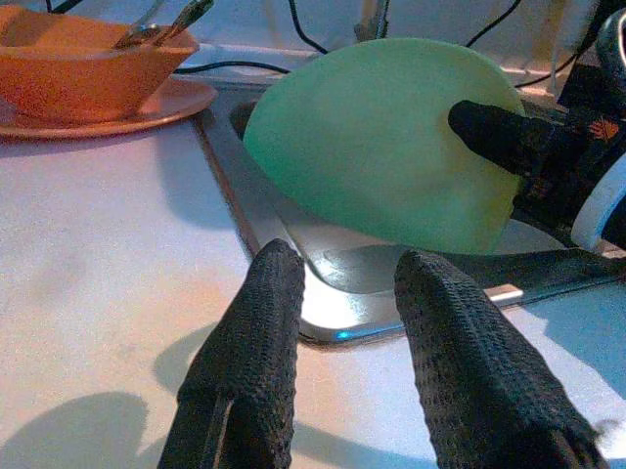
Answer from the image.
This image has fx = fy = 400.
Tell me the distance from the camera to pixel (x=561, y=350). (in cm) -> About 17.5cm from the camera.
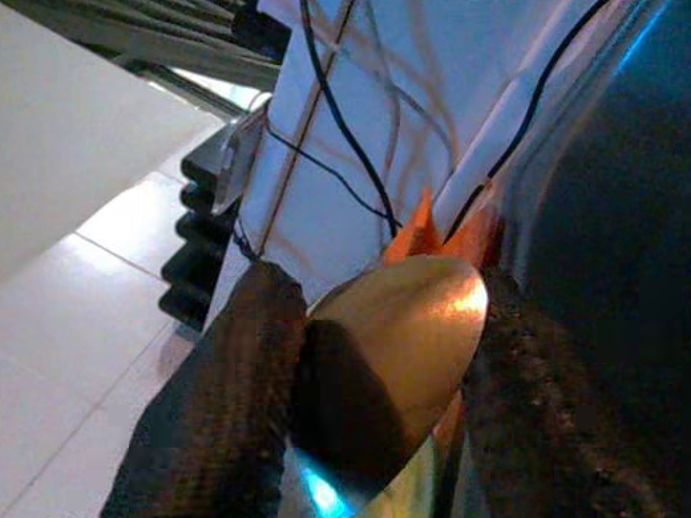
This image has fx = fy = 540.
Tell me the distance from the camera to pixel (x=93, y=351). (in cm) -> About 95.3cm from the camera.
